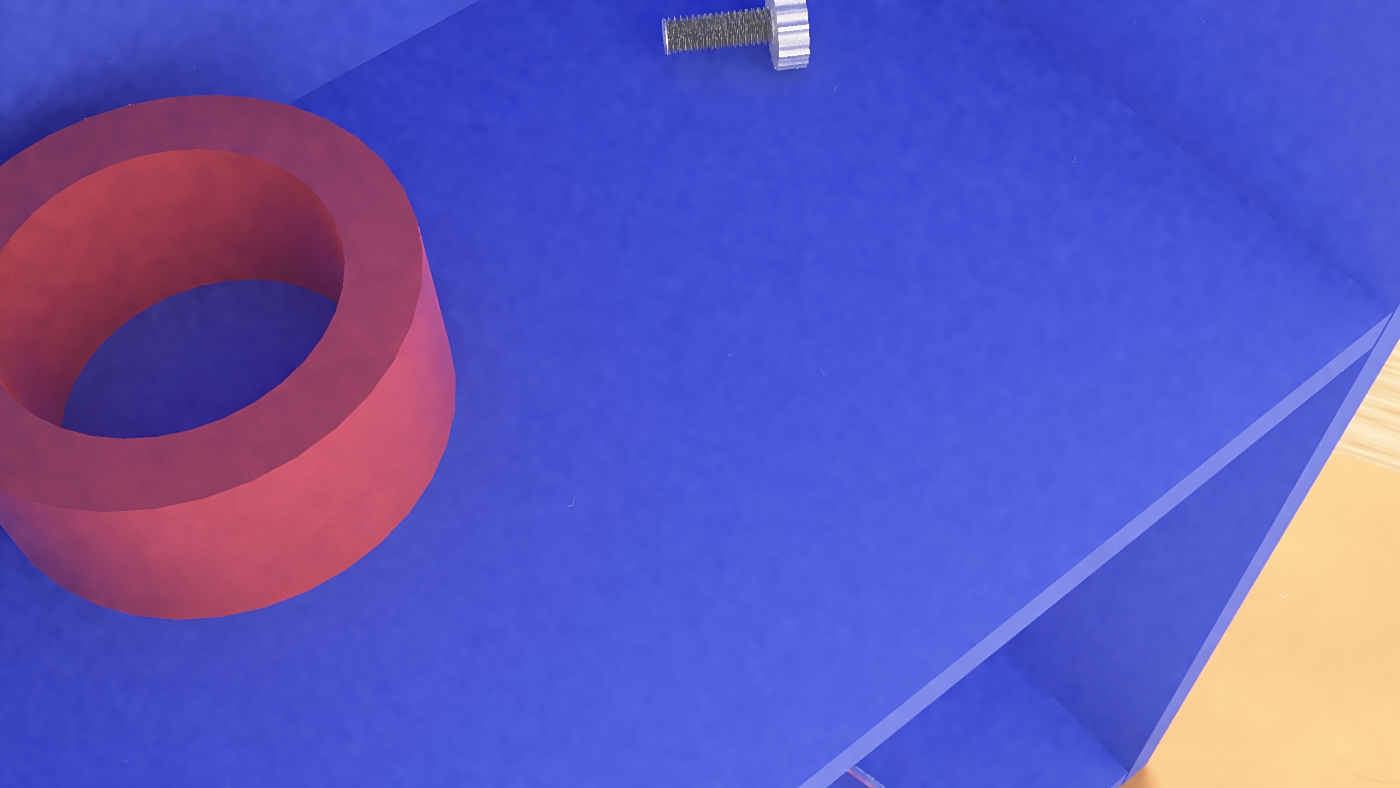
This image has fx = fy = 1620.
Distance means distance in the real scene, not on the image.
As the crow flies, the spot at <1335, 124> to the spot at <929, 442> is 0.118 m.
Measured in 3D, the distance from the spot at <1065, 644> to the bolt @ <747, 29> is 0.315 m.
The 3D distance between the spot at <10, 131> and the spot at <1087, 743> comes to 0.472 m.
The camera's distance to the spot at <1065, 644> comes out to 0.636 m.
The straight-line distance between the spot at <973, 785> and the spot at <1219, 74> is 0.350 m.
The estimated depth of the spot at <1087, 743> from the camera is 0.661 m.
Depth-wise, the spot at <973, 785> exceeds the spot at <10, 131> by 0.270 m.
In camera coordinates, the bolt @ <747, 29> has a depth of 0.426 m.
